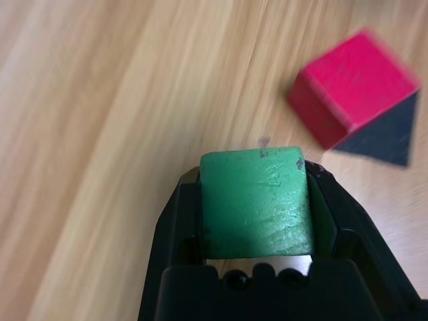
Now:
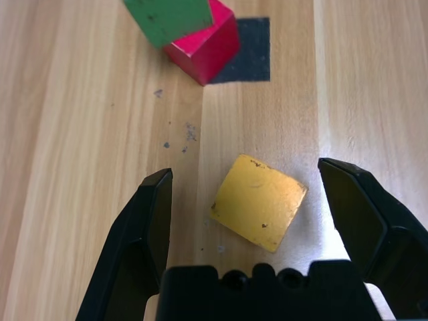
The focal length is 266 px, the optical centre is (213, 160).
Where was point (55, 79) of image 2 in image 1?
[132, 83]
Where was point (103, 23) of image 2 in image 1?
[207, 30]
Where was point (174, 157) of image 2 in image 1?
hidden
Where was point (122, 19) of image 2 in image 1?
[233, 32]
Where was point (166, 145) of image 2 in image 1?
hidden
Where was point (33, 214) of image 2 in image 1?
[70, 254]
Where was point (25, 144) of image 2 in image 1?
[76, 156]
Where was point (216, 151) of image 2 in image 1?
hidden
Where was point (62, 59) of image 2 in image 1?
[145, 59]
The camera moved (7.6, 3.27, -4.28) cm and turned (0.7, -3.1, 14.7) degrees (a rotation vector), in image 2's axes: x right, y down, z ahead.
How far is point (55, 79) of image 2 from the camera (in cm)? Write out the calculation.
In image 1: (132, 83)
Lens distortion: small
Corrected for the turn = (132, 83) rotated by (-0.7, 3.1, -14.7) degrees = (132, 108)
Shift in x = 132 − 55 = 77 px
Pixels from centre = 132 − 213 = -81 px
Depth = (focal length × move right − pixels from centre × move ahead) ÷ shift = (266 × 7.6 − (-81) × (-4.28)) ÷ 77 = (2021.6 − 346.68) ÷ 77 = 1674.92 ÷ 77 = 21.8 cm
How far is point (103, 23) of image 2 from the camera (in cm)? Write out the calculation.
In image 1: (207, 30)
Lens distortion: small
Corrected for the turn = (207, 30) rotated by (-0.7, 3.1, -14.7) degrees = (189, 38)
Shift in x = 189 − 103 = 86 px
Pixels from centre = 189 − 213 = -24 px
Depth = (focal length × move right − pixels from centre × move ahead) ÷ shift = (266 × 7.6 − (-24) × (-4.28)) ÷ 86 = (2021.6 − 102.72) ÷ 86 = 1918.88 ÷ 86 = 22.3 cm
